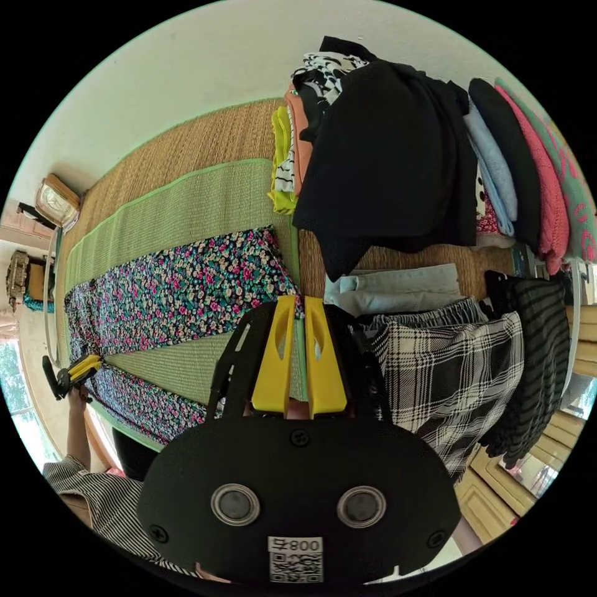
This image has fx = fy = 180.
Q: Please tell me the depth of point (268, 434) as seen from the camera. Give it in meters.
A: 0.045 m
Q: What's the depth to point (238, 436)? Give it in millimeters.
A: 43 mm
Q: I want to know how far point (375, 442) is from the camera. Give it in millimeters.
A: 42 mm
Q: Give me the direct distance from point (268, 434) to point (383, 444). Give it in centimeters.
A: 3.6 cm
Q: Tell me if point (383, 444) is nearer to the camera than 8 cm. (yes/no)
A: Yes
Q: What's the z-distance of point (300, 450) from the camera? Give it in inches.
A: 1.6 in
